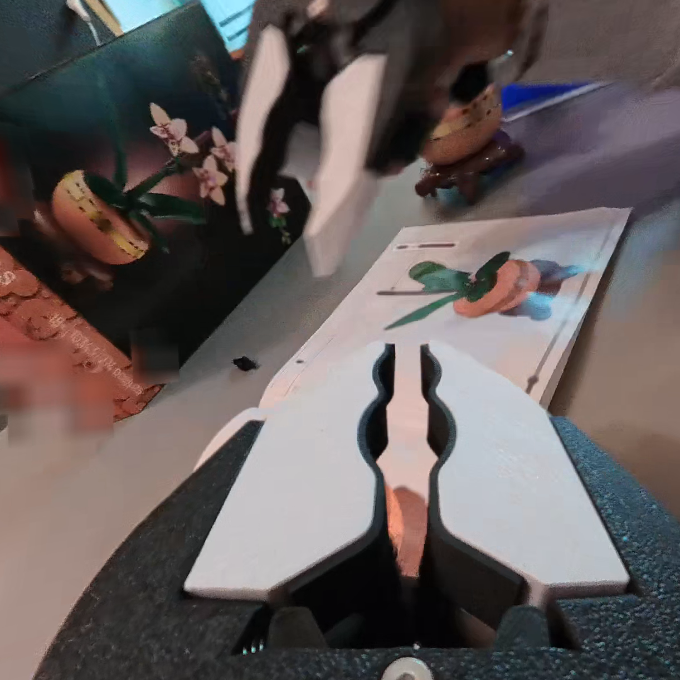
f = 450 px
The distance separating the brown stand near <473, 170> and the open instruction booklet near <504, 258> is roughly 10.3 cm.
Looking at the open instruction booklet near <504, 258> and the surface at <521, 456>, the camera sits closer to the surface at <521, 456>.
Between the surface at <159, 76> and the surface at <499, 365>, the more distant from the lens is the surface at <159, 76>.
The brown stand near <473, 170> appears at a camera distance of 35.3 cm.
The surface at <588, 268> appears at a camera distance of 24.1 cm.
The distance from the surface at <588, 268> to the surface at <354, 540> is 23.4 cm.
